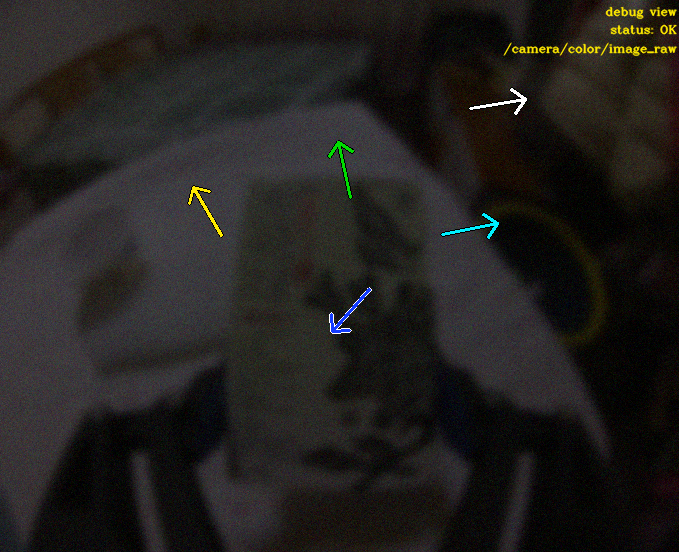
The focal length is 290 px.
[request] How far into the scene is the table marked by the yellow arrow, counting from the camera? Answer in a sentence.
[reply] The camera is separated from the table marked by the yellow arrow by 11.0 inches.
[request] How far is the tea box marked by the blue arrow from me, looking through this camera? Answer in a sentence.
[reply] The picture puts the tea box marked by the blue arrow at a depth of 3.5 inches.
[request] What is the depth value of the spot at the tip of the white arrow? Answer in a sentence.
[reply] The depth of the spot at the tip of the white arrow is 44.1 inches.
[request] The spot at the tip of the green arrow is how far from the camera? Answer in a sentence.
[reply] Measured from the camera, the spot at the tip of the green arrow is 12.8 inches away.
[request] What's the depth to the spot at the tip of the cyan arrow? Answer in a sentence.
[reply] The spot at the tip of the cyan arrow has a depth from the camera of 14.5 inches.
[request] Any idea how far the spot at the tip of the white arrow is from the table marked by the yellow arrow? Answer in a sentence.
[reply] Measured in 3D, the distance from the spot at the tip of the white arrow to the table marked by the yellow arrow is 68.3 inches.
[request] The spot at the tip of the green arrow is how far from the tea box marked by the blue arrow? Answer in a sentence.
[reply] distance from the tea box marked by the blue arrow to the spot at the tip of the green arrow is roughly 11.8 inches
